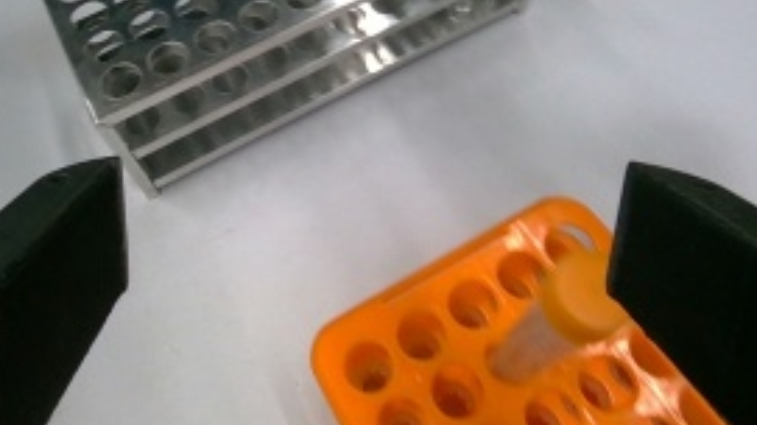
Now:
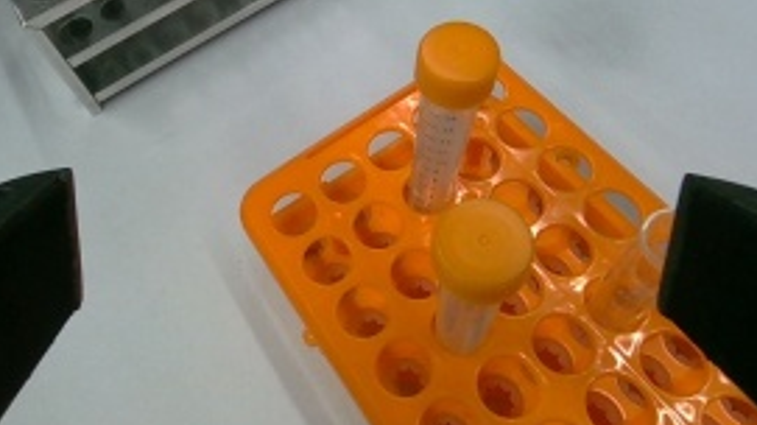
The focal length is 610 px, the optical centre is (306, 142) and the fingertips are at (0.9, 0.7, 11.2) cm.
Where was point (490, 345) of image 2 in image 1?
out of view
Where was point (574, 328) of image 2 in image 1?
out of view
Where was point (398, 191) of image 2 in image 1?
[480, 353]
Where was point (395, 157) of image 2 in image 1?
[477, 315]
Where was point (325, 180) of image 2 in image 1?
[402, 329]
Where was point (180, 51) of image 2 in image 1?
[244, 141]
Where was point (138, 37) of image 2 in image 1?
[205, 129]
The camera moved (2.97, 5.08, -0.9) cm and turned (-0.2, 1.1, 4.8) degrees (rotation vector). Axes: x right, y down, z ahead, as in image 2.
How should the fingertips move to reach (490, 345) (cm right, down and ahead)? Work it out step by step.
Match in image 1: out of view, so can't triangulate
Estimated depth ≈ 19.2 cm
Right of the camera = (x - centre x) × depth / focal length = (490 - 306) × 19.2 / 610 = 5.8 cm
Down from the camera = (y - centre y) × depth / focal length = (345 - 142) × 19.2 / 610 = 6.4 cm
From the fingertips = (right, down, depth) - fingertips = (5.8, 6.4, 19.2) - (0.9, 0.7, 11.2) = (4.9, 5.7, 8.0) cm
If I closed now, would that point be between the fingertips? no
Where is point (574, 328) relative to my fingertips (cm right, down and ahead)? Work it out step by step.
Match in image 1: out of view, so can't triangulate
Estimated depth ≈ 19.2 cm
Right of the camera = (x - centre x) × depth / focal length = (574 - 306) × 19.2 / 610 = 8.4 cm
Down from the camera = (y - centre y) × depth / focal length = (328 - 142) × 19.2 / 610 = 5.9 cm
From the fingertips = (right, down, depth) - fingertips = (8.4, 5.9, 19.2) - (0.9, 0.7, 11.2) = (7.5, 5.2, 8.0) cm
If I closed now, would that point be between the fingertips? no
